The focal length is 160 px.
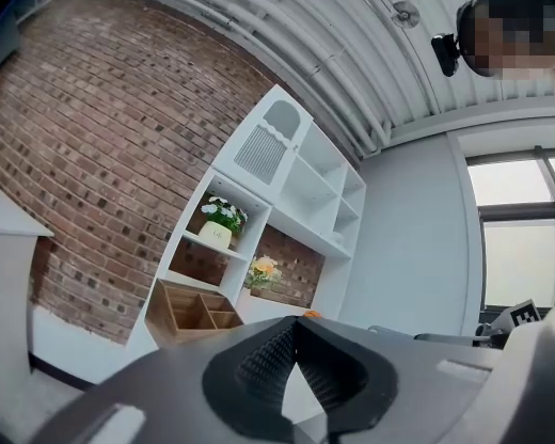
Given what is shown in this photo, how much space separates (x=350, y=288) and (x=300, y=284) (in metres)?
0.436

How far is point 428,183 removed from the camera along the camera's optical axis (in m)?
1.055

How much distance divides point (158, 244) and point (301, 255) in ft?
3.014

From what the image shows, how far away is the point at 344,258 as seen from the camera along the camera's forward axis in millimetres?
1070

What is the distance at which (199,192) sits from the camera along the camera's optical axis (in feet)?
1.803

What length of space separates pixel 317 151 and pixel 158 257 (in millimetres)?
1169

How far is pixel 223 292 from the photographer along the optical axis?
26.40 inches

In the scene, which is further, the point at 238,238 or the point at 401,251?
the point at 401,251

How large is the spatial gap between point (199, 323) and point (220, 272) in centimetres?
52.6

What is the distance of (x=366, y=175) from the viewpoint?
66.51 inches

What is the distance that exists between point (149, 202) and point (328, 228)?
964mm

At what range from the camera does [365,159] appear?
182.7cm

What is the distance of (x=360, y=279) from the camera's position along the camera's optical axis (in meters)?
1.151

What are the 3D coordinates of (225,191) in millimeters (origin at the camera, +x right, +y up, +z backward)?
(-225, 134, -693)

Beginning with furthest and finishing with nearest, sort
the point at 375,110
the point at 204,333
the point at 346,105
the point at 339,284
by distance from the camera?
the point at 375,110 > the point at 346,105 > the point at 339,284 > the point at 204,333

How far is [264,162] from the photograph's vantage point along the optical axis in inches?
27.54

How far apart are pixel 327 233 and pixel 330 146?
606 millimetres

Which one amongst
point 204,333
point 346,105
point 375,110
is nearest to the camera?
point 204,333

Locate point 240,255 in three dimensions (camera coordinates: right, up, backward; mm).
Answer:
(-143, -128, -608)

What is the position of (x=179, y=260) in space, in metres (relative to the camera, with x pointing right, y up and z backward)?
(-0.494, -0.186, -0.741)

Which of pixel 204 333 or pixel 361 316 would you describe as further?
pixel 361 316

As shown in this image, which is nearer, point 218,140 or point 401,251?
point 218,140

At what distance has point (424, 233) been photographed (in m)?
0.921
